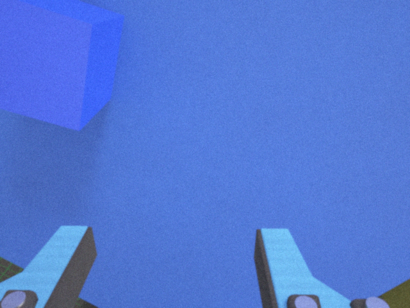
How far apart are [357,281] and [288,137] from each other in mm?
139

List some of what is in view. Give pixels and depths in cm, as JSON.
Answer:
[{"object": "cube", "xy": [57, 59], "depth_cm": 12.0}]

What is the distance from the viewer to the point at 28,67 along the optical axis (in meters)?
0.122

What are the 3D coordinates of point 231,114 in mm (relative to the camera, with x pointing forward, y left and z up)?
(176, -15, 23)

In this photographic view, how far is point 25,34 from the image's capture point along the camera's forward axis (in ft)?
0.381

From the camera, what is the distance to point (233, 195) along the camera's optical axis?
20.3cm

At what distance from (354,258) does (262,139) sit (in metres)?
0.122

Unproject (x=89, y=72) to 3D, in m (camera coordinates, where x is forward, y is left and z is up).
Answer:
(0.126, 0.047, 0.034)

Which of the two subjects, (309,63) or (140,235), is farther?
(140,235)

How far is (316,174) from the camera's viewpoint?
19.3 cm

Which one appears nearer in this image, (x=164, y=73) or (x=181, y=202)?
(x=164, y=73)

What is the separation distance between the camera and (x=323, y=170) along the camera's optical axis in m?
0.191

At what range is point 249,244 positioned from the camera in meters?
0.222

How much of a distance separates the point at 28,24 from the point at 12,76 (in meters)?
0.023

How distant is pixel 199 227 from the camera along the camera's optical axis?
0.217 meters

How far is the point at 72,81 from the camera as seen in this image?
12.4cm

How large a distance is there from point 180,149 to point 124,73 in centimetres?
5.4
